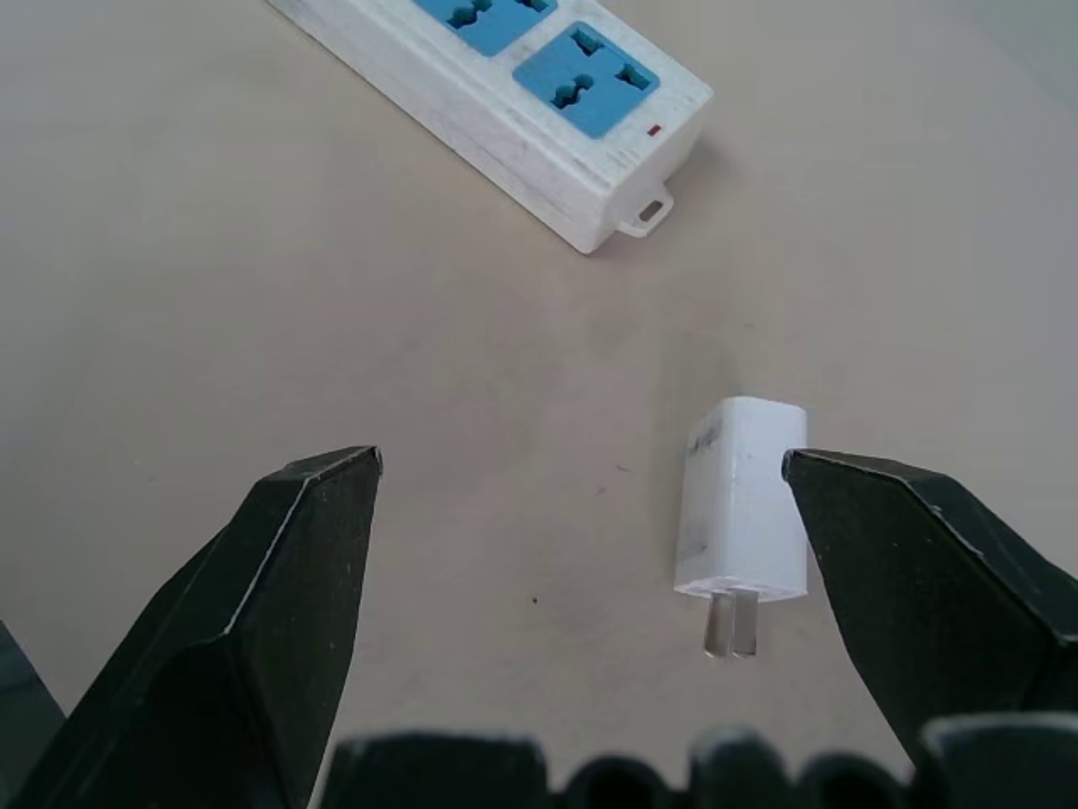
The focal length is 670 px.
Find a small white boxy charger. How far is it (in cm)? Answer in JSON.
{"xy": [743, 551], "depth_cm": 15.2}
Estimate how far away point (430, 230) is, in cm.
21.2
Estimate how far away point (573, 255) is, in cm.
21.6
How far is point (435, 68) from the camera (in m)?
0.194
